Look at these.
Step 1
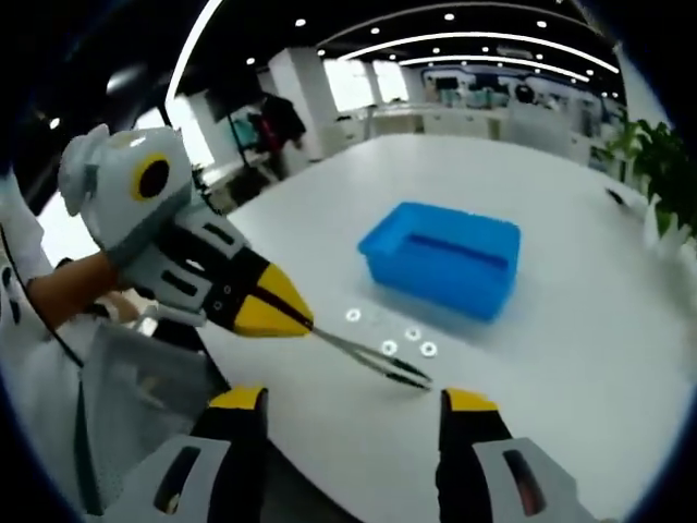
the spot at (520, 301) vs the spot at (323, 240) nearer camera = the spot at (520, 301)
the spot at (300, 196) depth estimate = 592 millimeters
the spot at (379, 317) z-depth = 249 millimeters
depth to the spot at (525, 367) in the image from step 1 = 161 millimeters
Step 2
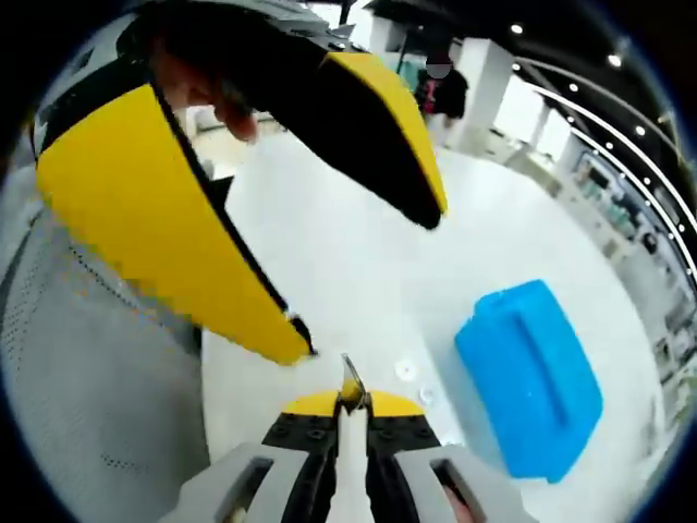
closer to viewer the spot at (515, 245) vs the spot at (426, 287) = the spot at (426, 287)
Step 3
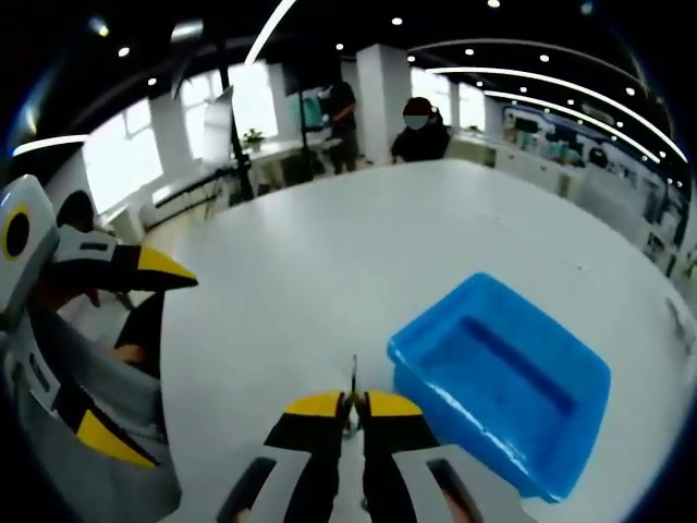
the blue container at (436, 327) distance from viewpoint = 175 millimeters
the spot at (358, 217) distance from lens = 421 millimeters
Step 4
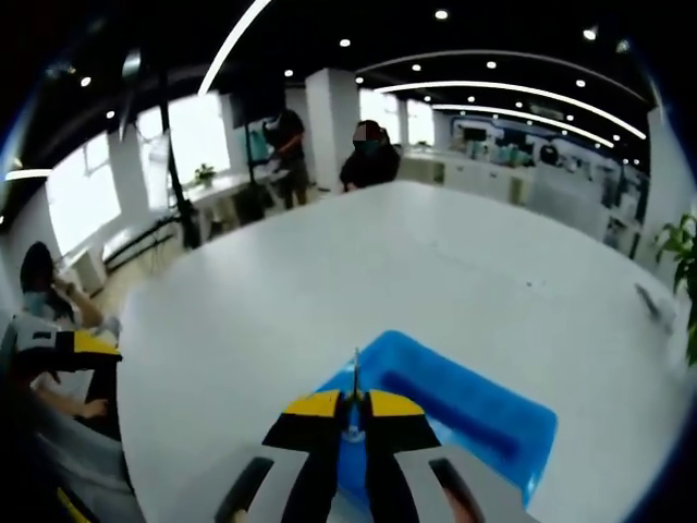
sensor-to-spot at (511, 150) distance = 3069 millimeters
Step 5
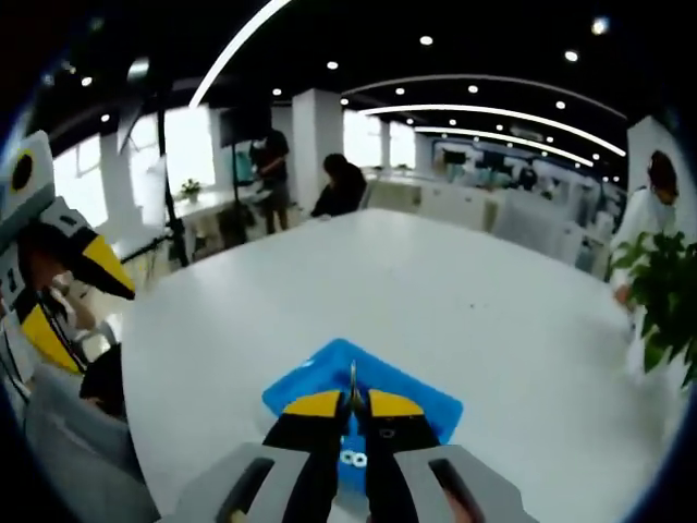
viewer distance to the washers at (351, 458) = 179 millimeters
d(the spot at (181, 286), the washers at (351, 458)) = 567 millimeters
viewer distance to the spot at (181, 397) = 224 millimeters
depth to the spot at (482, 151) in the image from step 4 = 3420 millimeters
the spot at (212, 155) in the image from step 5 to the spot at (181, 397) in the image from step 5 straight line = 4321 millimeters
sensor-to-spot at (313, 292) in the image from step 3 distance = 268 millimeters
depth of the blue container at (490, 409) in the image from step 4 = 139 millimeters
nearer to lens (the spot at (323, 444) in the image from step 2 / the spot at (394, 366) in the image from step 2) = the spot at (323, 444) in the image from step 2
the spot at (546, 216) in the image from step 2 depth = 481 millimeters
